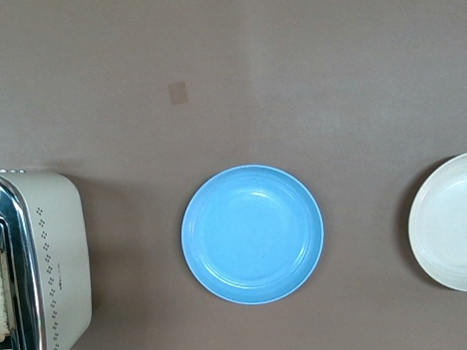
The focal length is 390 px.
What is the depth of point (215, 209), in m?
0.55
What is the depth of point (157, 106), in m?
0.54
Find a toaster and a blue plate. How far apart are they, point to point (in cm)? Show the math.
Toaster: at (26, 213), depth ≈ 39.4 cm
Blue plate: at (253, 221), depth ≈ 55.2 cm
Gap in the image plane ≈ 25.5 cm
Depth gap = 55.2 - 39.4 = 15.8 cm
Distance = √(gap in the image plane² + depth gap²) = √(25.5² + 15.8²) = 30.0 cm
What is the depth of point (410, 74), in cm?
52.4
